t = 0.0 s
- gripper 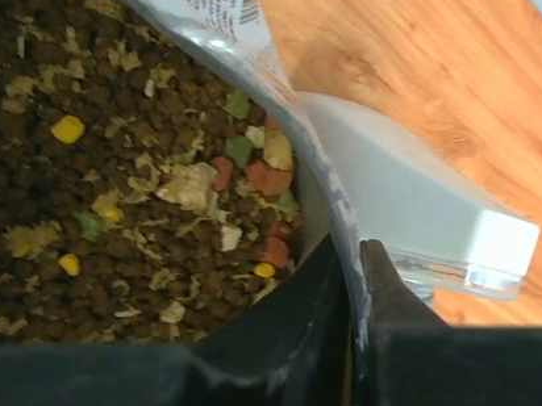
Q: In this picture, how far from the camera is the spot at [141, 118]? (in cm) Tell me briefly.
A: Maybe 23.2 centimeters.
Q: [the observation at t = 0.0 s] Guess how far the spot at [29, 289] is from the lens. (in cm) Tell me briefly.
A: Looks like 23.1 centimeters.
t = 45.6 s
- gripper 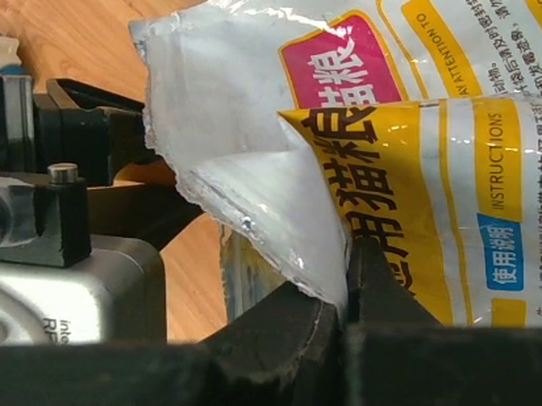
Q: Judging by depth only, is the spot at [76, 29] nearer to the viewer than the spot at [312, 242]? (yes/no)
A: no
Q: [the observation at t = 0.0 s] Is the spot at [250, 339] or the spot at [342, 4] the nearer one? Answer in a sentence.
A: The spot at [250, 339] is nearer.
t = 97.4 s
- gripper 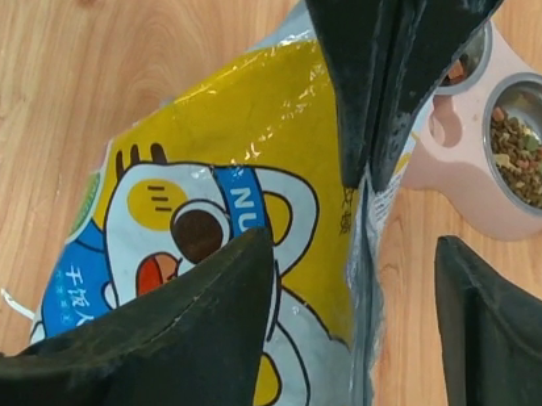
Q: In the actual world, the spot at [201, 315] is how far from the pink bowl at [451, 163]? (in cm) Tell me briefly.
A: Estimated: 38.4 centimeters.
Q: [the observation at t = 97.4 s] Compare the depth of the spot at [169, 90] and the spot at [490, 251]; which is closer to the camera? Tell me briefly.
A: The spot at [169, 90], it seems.
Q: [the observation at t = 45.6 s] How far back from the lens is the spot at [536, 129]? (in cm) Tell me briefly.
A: About 11.1 centimeters.
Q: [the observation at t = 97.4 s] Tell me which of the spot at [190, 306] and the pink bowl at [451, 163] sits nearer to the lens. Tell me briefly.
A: Closer: the spot at [190, 306]
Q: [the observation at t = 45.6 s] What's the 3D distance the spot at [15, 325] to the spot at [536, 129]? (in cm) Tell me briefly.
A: Just about 10.8 centimeters.
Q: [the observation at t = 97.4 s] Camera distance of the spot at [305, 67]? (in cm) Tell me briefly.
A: About 20.0 centimeters.
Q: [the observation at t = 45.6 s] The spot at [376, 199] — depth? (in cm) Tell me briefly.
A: About 13.3 centimeters from the camera.
